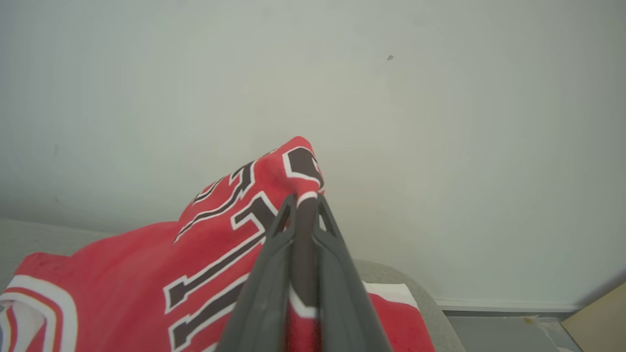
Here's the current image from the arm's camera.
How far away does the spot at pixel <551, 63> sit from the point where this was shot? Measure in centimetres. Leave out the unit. 26.7
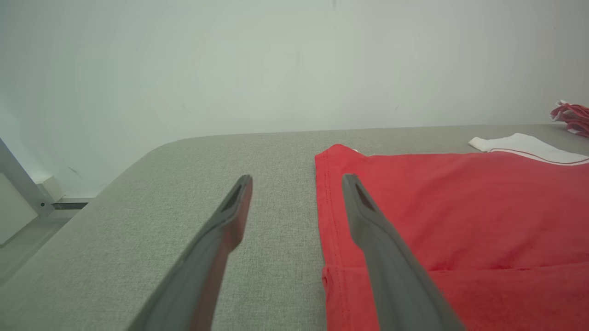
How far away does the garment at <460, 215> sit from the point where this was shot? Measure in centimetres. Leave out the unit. 24.2
